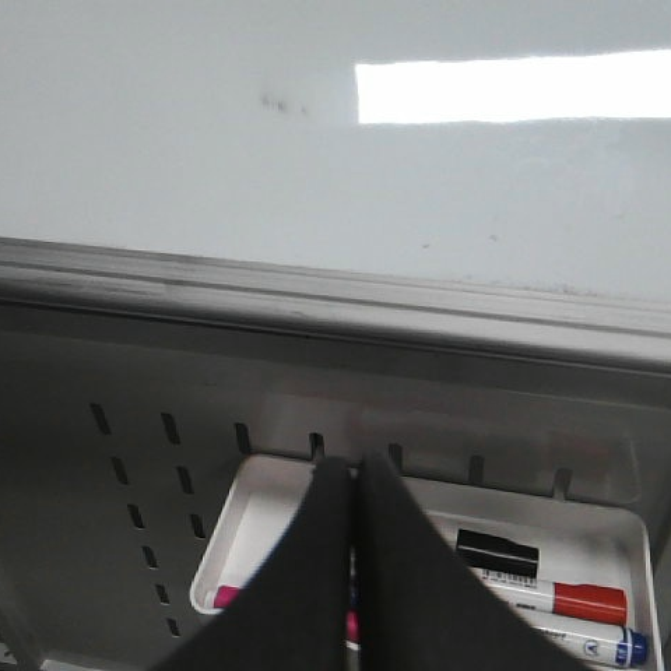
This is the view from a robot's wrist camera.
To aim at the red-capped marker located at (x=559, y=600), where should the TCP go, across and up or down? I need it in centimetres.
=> Right 9.2 centimeters; down 15.4 centimeters
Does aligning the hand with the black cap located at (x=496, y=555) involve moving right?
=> Yep
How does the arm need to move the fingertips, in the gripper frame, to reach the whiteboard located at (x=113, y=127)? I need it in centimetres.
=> Left 8.7 centimeters; up 4.9 centimeters; forward 16.4 centimeters
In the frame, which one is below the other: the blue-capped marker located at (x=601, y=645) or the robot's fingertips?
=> The blue-capped marker located at (x=601, y=645)
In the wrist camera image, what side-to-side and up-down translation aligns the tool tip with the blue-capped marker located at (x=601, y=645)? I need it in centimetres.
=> Right 10.6 centimeters; down 16.2 centimeters
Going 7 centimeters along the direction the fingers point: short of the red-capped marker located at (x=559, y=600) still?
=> Yep
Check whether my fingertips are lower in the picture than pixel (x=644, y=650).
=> Nope
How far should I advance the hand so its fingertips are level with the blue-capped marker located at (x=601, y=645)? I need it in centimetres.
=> 12.7 centimeters
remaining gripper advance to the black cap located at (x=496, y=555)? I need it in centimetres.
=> 16.7 centimeters
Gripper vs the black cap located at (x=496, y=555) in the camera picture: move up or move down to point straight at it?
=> Down
